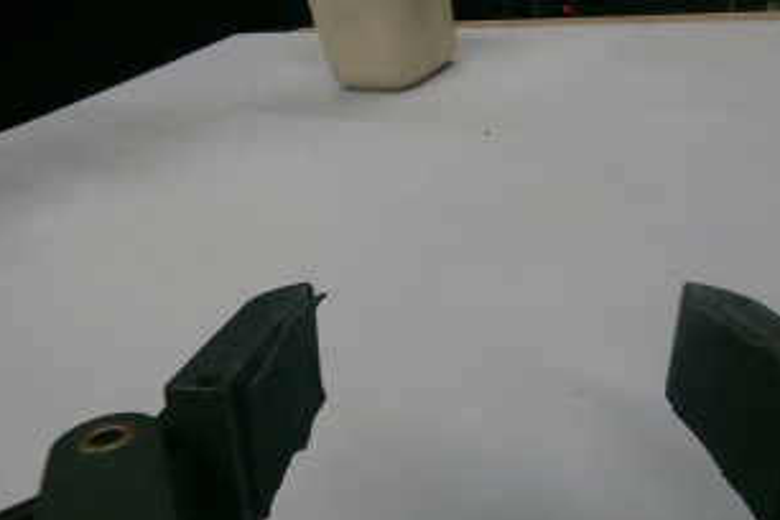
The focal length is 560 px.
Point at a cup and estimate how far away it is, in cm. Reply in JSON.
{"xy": [383, 42], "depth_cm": 36.9}
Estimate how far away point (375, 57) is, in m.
0.379
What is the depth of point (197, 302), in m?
0.231
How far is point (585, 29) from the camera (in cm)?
43.6
